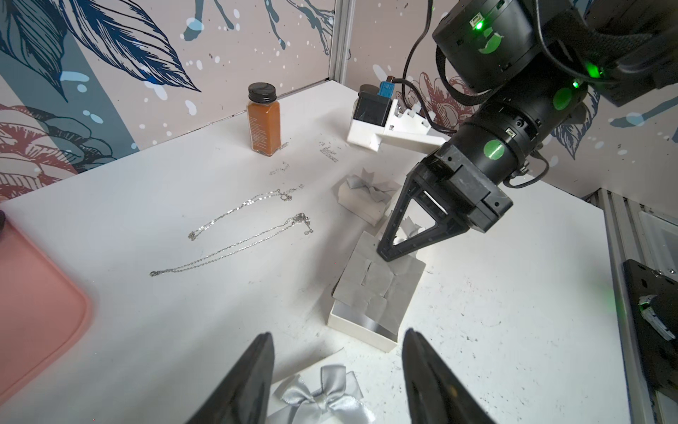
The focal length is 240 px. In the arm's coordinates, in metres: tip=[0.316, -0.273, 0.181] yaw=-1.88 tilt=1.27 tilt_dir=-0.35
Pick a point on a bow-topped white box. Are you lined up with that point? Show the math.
Bow-topped white box: pixel (322, 400)
Where the gripper would land if lowered straight down: (317, 402)
Offset right in the picture ≈ 0.004 m
Offset up in the picture ≈ 0.001 m
Picture right, in the arm's axes = (cos(yaw), sin(yaw)) = (cos(-1.88), sin(-1.88)) = (-0.304, -0.953)
Picture up, in the arm's axes = (-sin(yaw), cos(yaw)) = (0.953, -0.304)
Move = offset right × picture right + offset up × picture up = 0.004 × (-0.304, -0.953) + 0.001 × (0.953, -0.304) = (0.000, -0.004) m
Target = tip + move = (0.316, -0.273) + (0.000, -0.004) = (0.316, -0.277) m
Length of the move = √(0.000² + (-0.004)²) = 0.004 m
Lined up (within 0.02 m)? 0.004 < 0.02, so yes
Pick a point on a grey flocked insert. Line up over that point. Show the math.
Grey flocked insert: pixel (378, 290)
Where the gripper would land if lowered straight down: (317, 402)
Offset right in the picture ≈ 0.051 m
Offset up in the picture ≈ 0.076 m
Picture right, in the arm's axes = (cos(yaw), sin(yaw)) = (cos(-1.88), sin(-1.88)) = (-0.304, -0.953)
Picture up, in the arm's axes = (-sin(yaw), cos(yaw)) = (0.953, -0.304)
Move = offset right × picture right + offset up × picture up = 0.051 × (-0.304, -0.953) + 0.076 × (0.953, -0.304) = (0.057, -0.072) m
Target = tip + move = (0.316, -0.273) + (0.057, -0.072) = (0.373, -0.345) m
Length of the move = √(0.057² + (-0.072)²) = 0.092 m
Lined up already (within 0.02 m)? 0.092 ≥ 0.02, so no
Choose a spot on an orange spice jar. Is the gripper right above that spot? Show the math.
Orange spice jar: pixel (263, 119)
Where the gripper would land if lowered straight down: (317, 402)
Offset right in the picture ≈ -0.110 m
Offset up in the picture ≈ 0.337 m
Picture right, in the arm's axes = (cos(yaw), sin(yaw)) = (cos(-1.88), sin(-1.88)) = (-0.304, -0.953)
Picture up, in the arm's axes = (-sin(yaw), cos(yaw)) = (0.953, -0.304)
Move = offset right × picture right + offset up × picture up = -0.110 × (-0.304, -0.953) + 0.337 × (0.953, -0.304) = (0.355, 0.002) m
Target = tip + move = (0.316, -0.273) + (0.355, 0.002) = (0.671, -0.271) m
Length of the move = √(0.355² + 0.002²) = 0.355 m
Lined up (within 0.02 m)? 0.355 ≥ 0.02, so no
